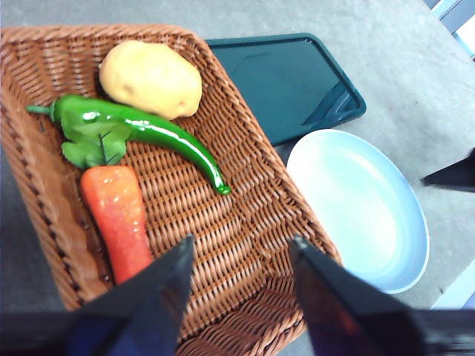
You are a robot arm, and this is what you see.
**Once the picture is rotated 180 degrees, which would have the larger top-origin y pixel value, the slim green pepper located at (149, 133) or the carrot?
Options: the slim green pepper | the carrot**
the slim green pepper

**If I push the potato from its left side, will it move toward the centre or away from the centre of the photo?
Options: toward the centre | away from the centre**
toward the centre

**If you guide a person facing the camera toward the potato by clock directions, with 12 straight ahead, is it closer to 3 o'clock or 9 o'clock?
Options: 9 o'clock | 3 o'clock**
3 o'clock

